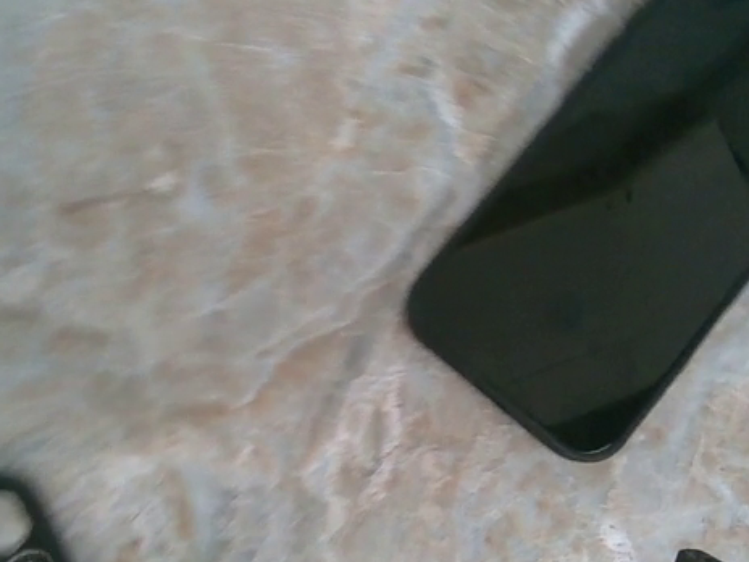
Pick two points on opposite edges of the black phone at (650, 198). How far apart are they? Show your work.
Actual size: about 7.2 cm
Edges: (551, 118), (747, 278)
Apparent size = sqrt((747 - 551)^2 + (278 - 118)^2) = 253 px
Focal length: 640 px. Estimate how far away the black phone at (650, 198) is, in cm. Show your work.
Distance = focal length * actual size / apparent size = 640 * 7.2 / 253 = 18.2 cm
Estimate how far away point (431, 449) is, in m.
0.181
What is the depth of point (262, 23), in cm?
18.5
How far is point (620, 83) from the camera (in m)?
0.179
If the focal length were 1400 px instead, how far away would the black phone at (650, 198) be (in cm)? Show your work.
Distance = focal length * actual size / apparent size = 1400 * 7.2 / 253 = 39.8 cm
